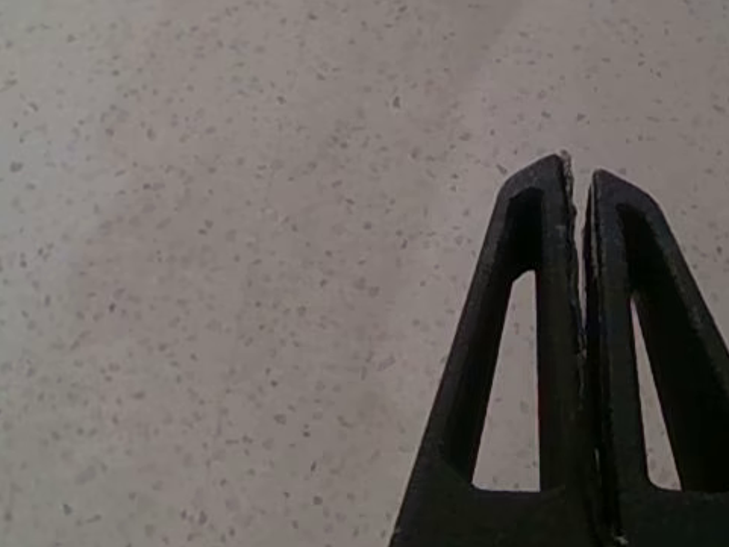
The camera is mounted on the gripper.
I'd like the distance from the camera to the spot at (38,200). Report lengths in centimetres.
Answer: 32.7 cm
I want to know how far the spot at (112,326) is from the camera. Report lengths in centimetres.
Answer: 30.6 cm
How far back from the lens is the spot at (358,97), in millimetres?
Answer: 342 mm
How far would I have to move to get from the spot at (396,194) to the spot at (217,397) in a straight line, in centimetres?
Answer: 8.6 cm
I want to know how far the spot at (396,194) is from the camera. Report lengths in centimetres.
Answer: 32.3 cm
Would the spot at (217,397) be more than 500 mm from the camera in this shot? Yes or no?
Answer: no
